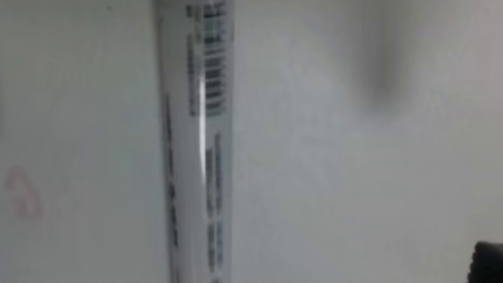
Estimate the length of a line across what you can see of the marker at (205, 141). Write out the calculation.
Real span ≈ 1.6 cm
Opposite edges: (162, 143), (231, 141)
Span in pixels = √((231 − 162)² + (143 − 141)²) = 69 px
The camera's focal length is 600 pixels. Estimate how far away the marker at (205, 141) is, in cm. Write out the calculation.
Distance from the camera = focal length × real span / span in pixels = 600 × 1.6 / 69 = 13.9 cm
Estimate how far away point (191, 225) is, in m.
0.15
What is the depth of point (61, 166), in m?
0.15
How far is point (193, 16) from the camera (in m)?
0.12
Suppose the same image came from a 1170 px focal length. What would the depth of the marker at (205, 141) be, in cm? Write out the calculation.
Distance from the camera = focal length × real span / span in pixels = 1170 × 1.6 / 69 = 27.1 cm
